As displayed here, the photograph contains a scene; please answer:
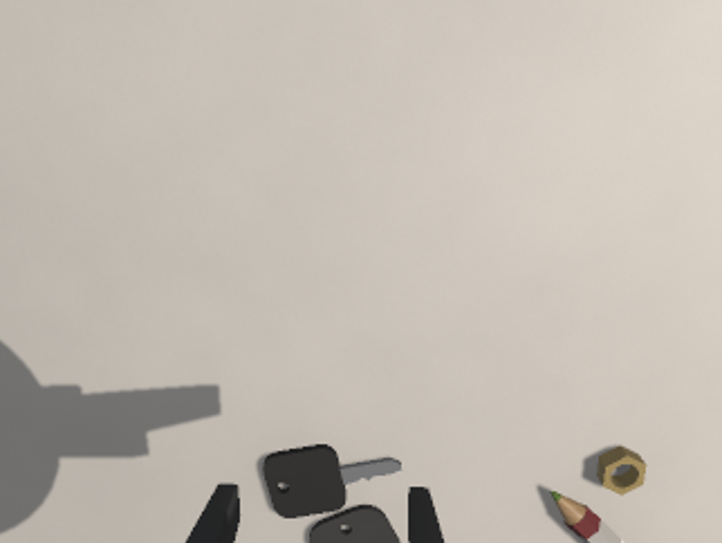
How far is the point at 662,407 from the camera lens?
22.3 cm

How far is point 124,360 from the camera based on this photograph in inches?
8.42

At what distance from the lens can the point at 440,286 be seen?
209mm

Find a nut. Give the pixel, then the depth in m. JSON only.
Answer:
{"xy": [626, 479], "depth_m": 0.227}

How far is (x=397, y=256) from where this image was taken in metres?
0.21

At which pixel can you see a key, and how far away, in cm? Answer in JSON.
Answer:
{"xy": [317, 479], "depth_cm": 22.4}

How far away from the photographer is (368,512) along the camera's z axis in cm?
22.8

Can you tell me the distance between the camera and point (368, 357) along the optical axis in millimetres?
215
